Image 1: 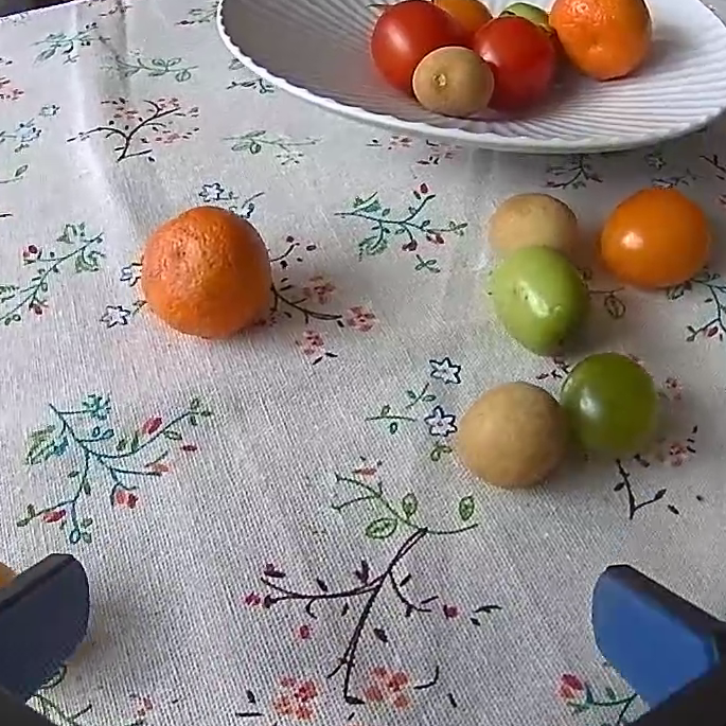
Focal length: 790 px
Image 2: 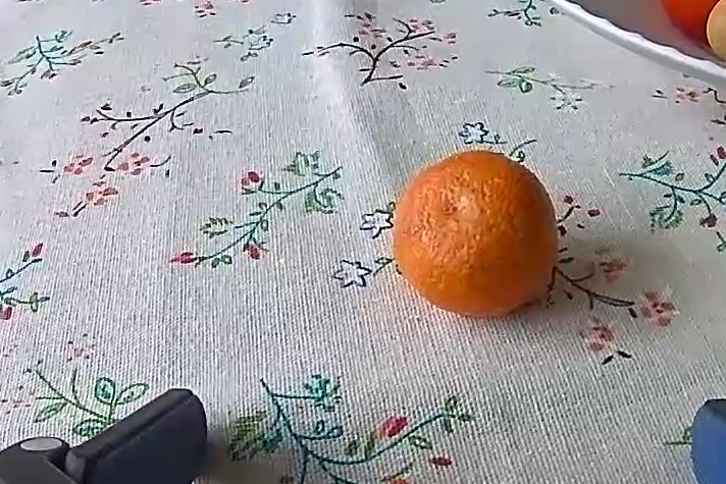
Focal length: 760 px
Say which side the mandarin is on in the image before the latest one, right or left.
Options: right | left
left
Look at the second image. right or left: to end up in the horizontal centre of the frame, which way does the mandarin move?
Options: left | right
left
